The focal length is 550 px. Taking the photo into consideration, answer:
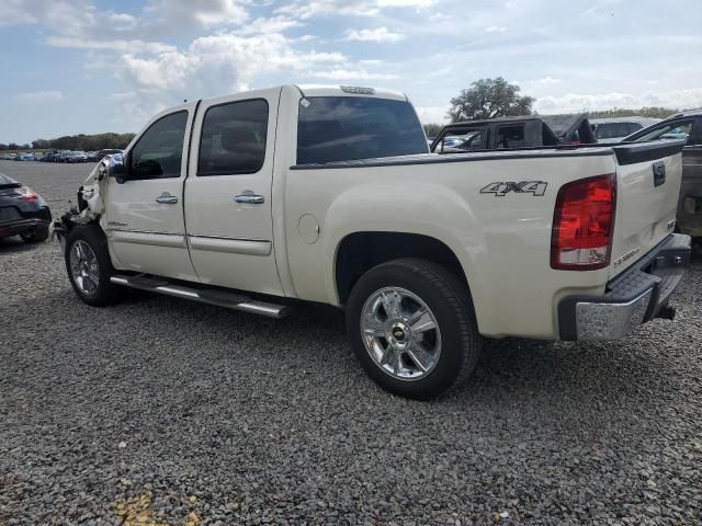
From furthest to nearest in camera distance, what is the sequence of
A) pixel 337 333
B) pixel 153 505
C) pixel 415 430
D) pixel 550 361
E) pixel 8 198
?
pixel 8 198
pixel 337 333
pixel 550 361
pixel 415 430
pixel 153 505

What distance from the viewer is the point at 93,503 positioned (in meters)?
2.44

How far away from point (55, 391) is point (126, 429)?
0.86 m

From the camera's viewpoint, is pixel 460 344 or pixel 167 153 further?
pixel 167 153

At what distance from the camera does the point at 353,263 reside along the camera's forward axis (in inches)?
141

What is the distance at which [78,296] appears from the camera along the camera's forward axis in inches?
225

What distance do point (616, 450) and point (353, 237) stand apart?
1.81 metres

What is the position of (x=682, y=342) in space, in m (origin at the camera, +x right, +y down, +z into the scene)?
(2.38, 0.57, 3.94)

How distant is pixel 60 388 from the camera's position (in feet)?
11.9

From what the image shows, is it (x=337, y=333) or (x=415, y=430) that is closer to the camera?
(x=415, y=430)

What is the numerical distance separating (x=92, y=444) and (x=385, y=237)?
199 centimetres

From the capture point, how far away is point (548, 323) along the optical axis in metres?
2.72

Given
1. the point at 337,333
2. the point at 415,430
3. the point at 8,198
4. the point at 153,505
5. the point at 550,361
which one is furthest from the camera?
the point at 8,198

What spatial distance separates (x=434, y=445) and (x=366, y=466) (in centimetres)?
39

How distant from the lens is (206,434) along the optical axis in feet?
9.76

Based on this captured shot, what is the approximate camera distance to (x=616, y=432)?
283 cm

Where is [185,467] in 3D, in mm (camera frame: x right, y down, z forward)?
(-804, 997, 2674)

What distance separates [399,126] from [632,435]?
291 cm

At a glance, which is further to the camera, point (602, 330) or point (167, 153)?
point (167, 153)

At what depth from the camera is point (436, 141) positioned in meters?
7.87

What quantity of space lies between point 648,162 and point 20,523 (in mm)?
3483

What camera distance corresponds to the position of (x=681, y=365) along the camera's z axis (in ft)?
11.7

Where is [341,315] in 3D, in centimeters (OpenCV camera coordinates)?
(-8, 47, 491)
